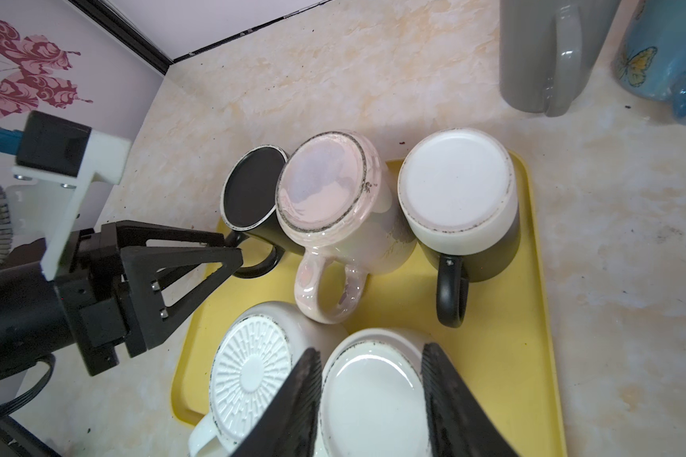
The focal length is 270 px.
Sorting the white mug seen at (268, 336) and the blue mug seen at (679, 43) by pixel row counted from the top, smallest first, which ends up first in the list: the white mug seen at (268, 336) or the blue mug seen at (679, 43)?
the blue mug

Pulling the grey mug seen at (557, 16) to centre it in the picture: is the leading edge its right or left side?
left

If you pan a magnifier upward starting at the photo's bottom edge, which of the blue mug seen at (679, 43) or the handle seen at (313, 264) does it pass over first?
the handle

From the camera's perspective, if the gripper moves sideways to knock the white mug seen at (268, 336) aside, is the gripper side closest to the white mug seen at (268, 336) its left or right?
left

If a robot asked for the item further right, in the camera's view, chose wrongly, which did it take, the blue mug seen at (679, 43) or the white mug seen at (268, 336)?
the white mug

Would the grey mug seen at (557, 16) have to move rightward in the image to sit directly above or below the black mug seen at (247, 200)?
no

